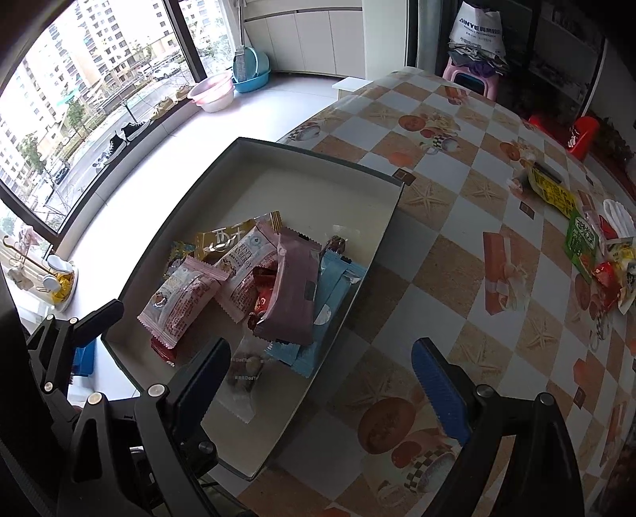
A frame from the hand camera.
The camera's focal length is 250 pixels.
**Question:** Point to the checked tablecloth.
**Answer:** <457, 207>

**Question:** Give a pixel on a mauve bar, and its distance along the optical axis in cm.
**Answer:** <292, 294>, 15.9 centimeters

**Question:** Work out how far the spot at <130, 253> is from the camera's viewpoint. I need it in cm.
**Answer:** 100.7

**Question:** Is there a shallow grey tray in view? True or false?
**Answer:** true

